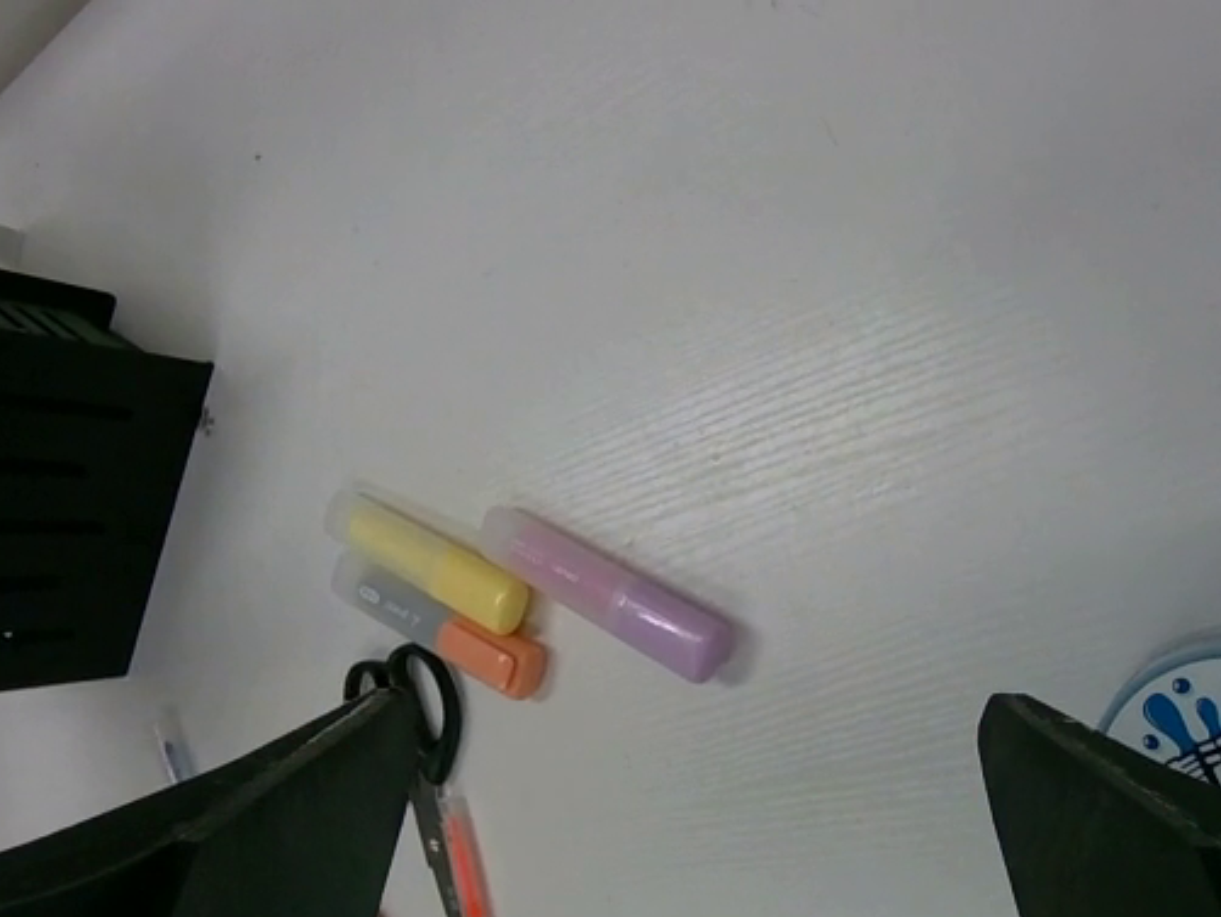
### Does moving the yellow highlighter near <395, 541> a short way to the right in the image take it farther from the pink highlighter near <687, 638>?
No.

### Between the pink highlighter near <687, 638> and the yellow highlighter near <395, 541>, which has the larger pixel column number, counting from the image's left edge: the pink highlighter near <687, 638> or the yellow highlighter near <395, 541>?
The pink highlighter.

